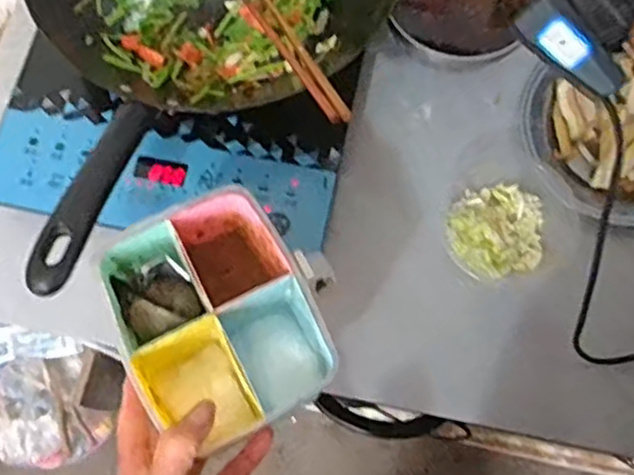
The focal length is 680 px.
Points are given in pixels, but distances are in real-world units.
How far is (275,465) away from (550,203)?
83.5 cm

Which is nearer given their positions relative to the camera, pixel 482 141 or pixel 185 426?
pixel 185 426

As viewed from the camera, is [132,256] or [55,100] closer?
[132,256]

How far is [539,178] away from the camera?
1.979 ft

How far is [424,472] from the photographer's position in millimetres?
1255

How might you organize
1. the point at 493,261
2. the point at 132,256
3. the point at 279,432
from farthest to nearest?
the point at 279,432
the point at 493,261
the point at 132,256

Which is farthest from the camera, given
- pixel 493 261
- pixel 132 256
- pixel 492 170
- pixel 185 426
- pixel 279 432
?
pixel 279 432

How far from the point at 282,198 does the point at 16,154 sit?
0.750ft

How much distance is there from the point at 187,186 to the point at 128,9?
0.171 m

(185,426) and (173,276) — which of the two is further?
(173,276)

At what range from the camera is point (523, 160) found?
0.611 m

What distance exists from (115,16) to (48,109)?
0.326 feet

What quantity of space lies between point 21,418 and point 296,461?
48.4cm

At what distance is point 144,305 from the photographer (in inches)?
16.33

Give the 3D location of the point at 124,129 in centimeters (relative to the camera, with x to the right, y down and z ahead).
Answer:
(-14.0, -7.8, 49.1)

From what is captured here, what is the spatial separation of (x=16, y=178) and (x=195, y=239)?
0.652 feet

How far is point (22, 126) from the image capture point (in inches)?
22.85

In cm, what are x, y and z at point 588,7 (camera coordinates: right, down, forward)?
(14.9, -12.6, 37.1)

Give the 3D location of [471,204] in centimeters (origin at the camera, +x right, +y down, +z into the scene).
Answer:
(13.3, -2.8, 58.3)

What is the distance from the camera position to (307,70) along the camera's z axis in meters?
0.504

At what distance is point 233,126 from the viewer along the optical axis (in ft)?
1.901

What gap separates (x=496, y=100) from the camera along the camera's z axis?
24.50 inches

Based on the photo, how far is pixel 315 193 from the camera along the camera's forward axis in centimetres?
56.3
